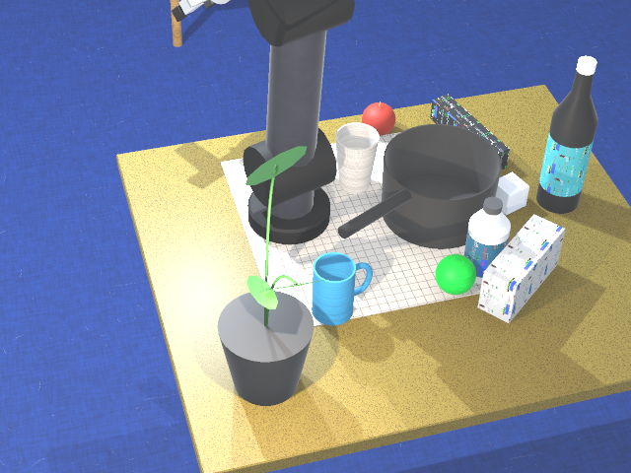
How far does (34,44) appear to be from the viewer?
12.317ft

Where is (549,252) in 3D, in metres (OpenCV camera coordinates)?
(0.381, 0.026, 2.001)

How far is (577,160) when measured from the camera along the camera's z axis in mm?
2087

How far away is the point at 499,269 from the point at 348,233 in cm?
24.8

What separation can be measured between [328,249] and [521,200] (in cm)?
35.8

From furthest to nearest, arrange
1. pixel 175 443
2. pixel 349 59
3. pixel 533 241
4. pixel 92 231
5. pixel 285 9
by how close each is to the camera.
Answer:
pixel 349 59 → pixel 92 231 → pixel 175 443 → pixel 533 241 → pixel 285 9

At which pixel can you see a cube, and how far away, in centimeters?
[512,192], 214.0 centimeters

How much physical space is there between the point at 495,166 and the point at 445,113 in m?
0.225

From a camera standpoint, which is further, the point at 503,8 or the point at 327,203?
the point at 503,8

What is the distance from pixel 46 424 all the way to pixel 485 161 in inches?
46.93

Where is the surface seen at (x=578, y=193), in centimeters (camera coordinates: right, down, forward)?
(46.0, -7.5, 215.3)

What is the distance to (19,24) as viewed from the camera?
12.571ft

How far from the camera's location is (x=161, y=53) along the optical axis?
12.262 feet

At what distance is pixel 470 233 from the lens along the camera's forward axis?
6.521 feet

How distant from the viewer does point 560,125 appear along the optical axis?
2.052m

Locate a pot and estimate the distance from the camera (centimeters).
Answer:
(433, 174), 223.1 centimeters

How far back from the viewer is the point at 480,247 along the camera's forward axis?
198.6 centimetres

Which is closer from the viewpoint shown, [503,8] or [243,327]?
[243,327]

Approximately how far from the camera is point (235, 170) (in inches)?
87.84
